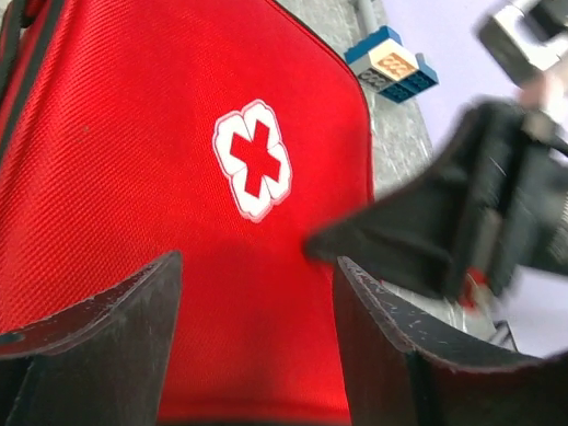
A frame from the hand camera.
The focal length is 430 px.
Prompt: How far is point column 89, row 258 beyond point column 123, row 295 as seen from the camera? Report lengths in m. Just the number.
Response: 0.045

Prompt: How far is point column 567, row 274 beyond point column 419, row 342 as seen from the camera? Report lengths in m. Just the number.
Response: 0.128

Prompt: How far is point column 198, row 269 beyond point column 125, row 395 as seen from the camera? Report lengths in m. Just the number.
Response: 0.084

